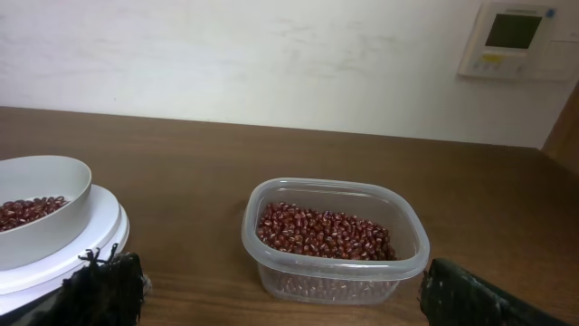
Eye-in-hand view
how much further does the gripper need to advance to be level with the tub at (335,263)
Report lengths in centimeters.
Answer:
About 9.8 cm, forward only.
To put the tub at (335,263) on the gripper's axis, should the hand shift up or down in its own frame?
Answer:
It's down in the gripper's frame.
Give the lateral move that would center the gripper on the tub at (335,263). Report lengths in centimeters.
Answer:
From here, 3.6 cm to the right.
